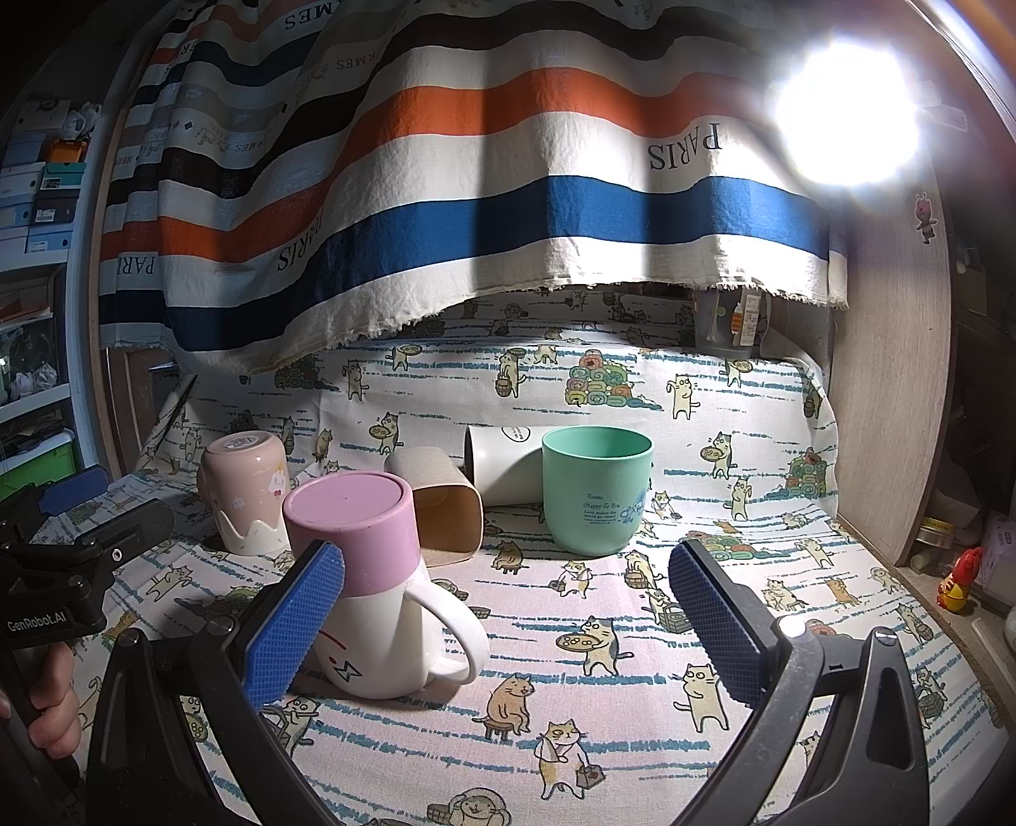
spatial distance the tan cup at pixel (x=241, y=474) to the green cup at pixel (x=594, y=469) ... 27 cm
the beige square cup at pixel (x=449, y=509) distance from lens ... 32 cm
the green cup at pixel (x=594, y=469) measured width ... 8 cm
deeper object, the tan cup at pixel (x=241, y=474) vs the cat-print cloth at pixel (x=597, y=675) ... the tan cup
